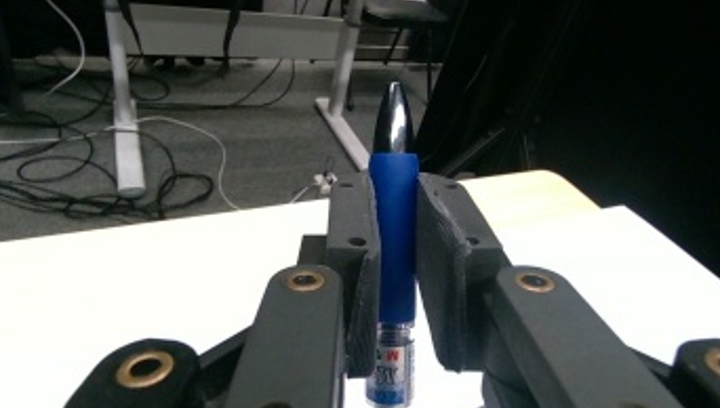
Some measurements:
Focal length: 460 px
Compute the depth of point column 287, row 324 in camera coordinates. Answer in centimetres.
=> Roughly 6 centimetres
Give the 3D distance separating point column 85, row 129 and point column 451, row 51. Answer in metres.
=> Roughly 1.15 metres
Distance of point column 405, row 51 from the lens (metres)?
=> Roughly 2.28 metres
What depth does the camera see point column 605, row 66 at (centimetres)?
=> Roughly 109 centimetres
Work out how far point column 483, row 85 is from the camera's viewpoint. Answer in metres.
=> Roughly 1.25 metres
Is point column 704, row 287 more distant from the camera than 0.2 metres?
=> Yep
